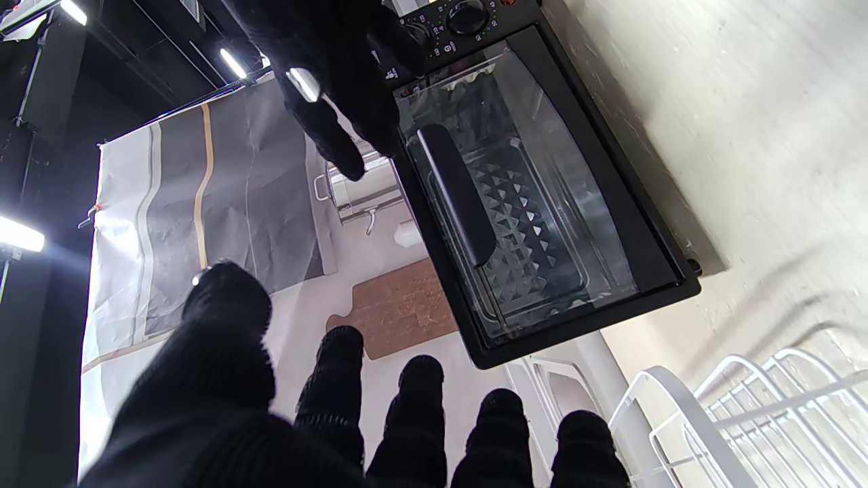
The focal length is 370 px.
Teleop here, how wide is the door handle at (457, 193) so I can set the jaws? (in cm) A rough figure will do. Spell it out.

three centimetres

Guess how far the door handle at (457, 193) is from the lens. (in cm) A rough figure will do. Spell it out.

thirty-one centimetres

how long is the thing, the door handle at (457, 193)
(in cm) A rough figure will do. Spell it out.

thirteen centimetres

